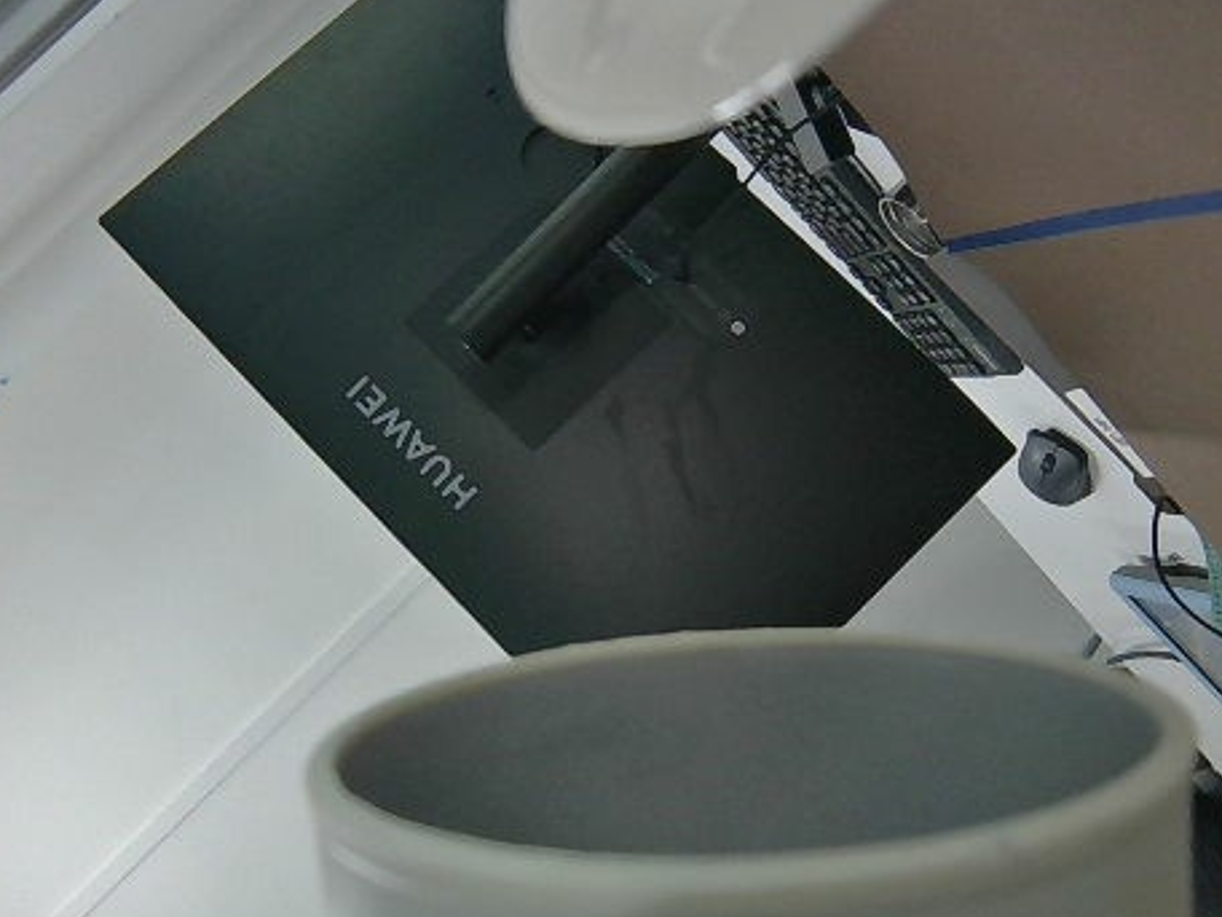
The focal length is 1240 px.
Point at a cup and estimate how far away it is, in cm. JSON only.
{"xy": [716, 888], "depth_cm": 8.5}
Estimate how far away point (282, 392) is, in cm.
78.9
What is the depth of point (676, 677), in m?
0.15
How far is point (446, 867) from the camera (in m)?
0.09
